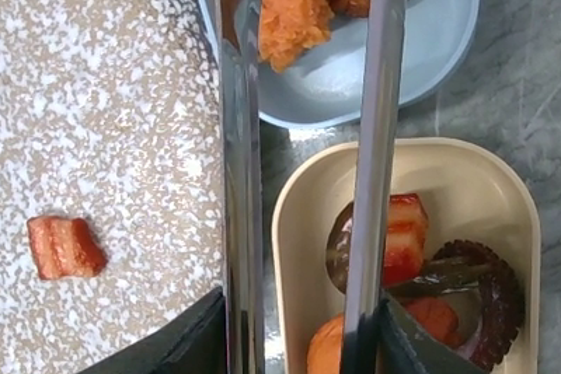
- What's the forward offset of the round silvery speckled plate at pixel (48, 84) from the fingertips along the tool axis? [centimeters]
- Approximately 15.3 centimeters.
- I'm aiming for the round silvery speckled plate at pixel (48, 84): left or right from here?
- Left, judging by the image.
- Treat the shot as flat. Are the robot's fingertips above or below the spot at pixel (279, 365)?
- In the shot, the robot's fingertips are above the spot at pixel (279, 365).
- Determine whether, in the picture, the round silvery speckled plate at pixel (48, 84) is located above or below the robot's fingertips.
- The round silvery speckled plate at pixel (48, 84) appears above the robot's fingertips in the picture.
